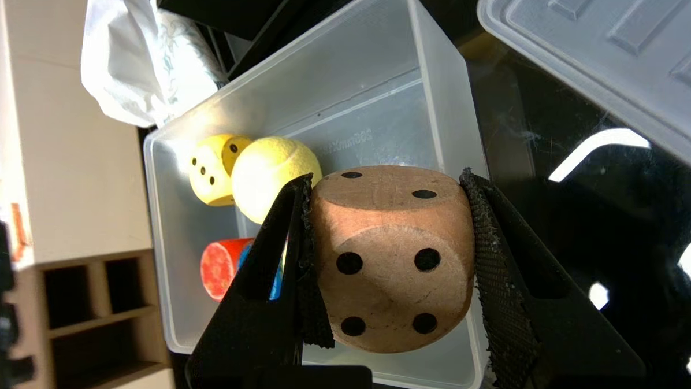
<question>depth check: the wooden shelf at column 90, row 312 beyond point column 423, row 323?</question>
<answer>yep</answer>
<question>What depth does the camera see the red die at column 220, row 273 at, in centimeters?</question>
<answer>Roughly 28.8 cm from the viewpoint.</answer>
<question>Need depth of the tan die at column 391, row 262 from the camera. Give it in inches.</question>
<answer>Maybe 3.4 in.</answer>
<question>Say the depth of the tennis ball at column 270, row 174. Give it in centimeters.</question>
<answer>The tennis ball at column 270, row 174 sits about 24.2 cm away.</answer>
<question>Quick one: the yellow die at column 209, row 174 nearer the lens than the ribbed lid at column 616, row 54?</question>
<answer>nope</answer>
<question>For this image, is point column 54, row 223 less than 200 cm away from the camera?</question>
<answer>yep</answer>
